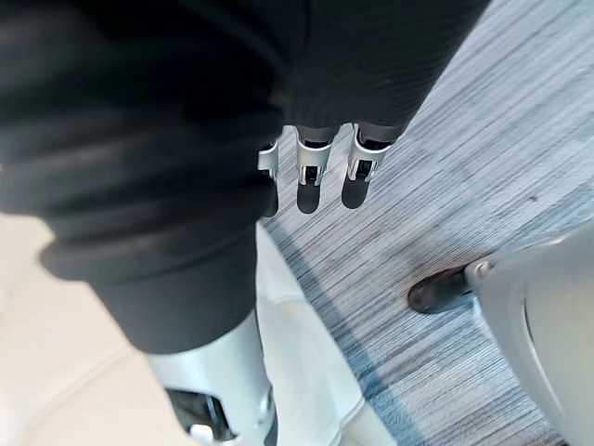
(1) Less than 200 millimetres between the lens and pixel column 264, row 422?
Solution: Yes.
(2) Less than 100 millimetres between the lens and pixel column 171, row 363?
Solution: Yes.
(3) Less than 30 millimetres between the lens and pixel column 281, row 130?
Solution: No.
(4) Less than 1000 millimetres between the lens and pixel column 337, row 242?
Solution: Yes.
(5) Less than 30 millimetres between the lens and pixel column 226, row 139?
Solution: No.
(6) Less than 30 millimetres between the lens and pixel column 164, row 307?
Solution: No.
